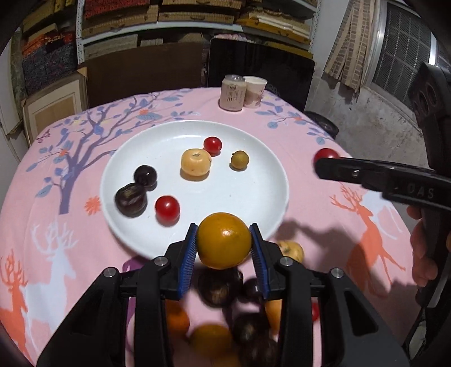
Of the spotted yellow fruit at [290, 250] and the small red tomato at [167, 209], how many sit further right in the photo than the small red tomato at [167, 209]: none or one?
One
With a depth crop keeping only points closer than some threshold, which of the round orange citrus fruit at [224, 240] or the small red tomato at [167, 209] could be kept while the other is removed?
The round orange citrus fruit
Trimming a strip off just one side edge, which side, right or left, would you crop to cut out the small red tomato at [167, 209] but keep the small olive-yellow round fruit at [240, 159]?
Left
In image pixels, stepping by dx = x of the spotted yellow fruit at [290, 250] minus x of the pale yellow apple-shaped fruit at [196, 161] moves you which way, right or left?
Right
